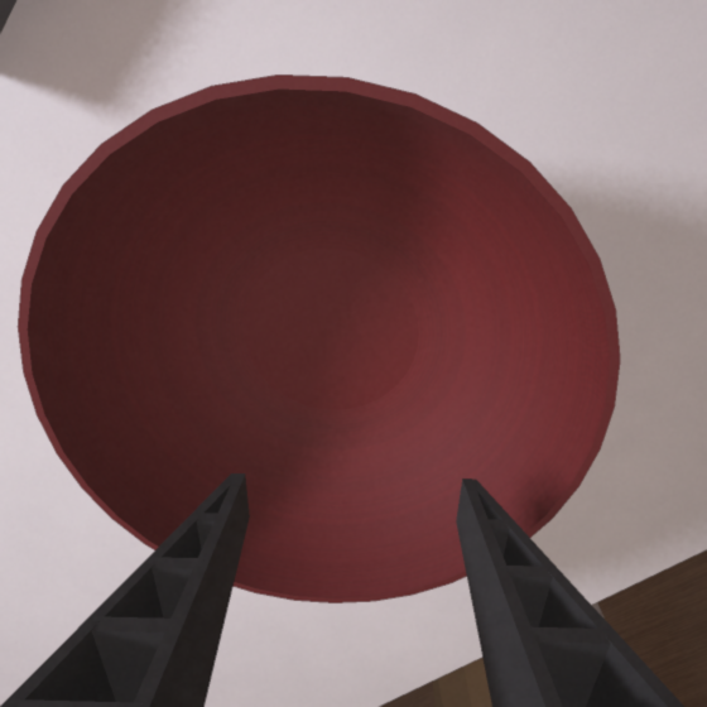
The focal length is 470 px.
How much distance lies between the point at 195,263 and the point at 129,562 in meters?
0.200

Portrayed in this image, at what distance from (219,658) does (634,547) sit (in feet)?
0.884

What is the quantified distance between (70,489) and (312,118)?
235 millimetres

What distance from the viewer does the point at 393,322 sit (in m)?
0.200

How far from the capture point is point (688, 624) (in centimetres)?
166.6

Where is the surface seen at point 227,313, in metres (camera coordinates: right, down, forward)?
(-0.053, -0.017, 0.200)

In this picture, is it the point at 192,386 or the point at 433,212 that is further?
the point at 192,386

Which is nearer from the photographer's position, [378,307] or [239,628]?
[378,307]

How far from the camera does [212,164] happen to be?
149 millimetres

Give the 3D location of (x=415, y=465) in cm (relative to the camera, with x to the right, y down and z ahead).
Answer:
(2.8, 5.0, 21.3)

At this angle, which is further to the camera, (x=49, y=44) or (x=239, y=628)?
(x=239, y=628)

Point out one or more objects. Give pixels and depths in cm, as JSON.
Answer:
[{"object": "bowl", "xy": [318, 331], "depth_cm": 20.3}]

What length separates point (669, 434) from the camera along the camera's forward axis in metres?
0.222

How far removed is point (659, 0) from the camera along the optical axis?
15.0 centimetres

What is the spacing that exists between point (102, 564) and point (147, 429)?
14.5cm

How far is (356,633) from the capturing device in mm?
300

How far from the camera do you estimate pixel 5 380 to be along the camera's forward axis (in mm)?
228

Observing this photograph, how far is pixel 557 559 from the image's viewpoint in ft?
0.859
